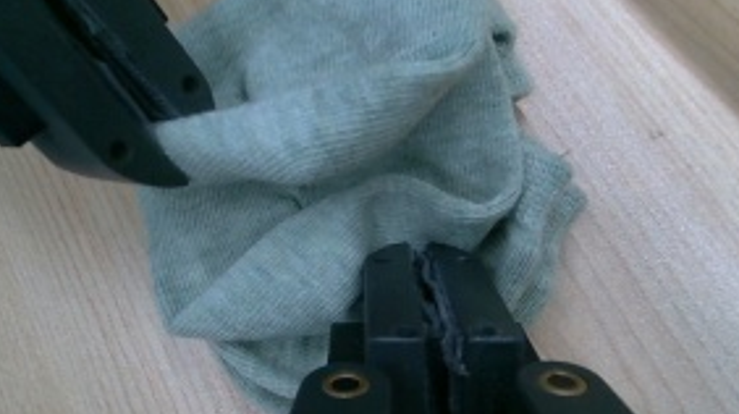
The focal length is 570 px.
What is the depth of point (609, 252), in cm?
11.4
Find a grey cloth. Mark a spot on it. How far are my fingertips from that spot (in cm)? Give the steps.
Where the fingertips would meet: pixel (413, 284), depth ≈ 11.2 cm
Grey cloth: pixel (360, 153), depth ≈ 8.6 cm
Forward = object depth − fingertip depth = 8.6 − 11.2 = -2.6 cm
Right of the fingertips ≈ -1.0 cm
Down from the fingertips ≈ -2.1 cm
Straight-line distance = √(forward² + right² + down²) = √((-2.6)² + (-1.0)² + (-2.1)²) = 3.5 cm
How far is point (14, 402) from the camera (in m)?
0.125
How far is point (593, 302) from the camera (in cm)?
11.2
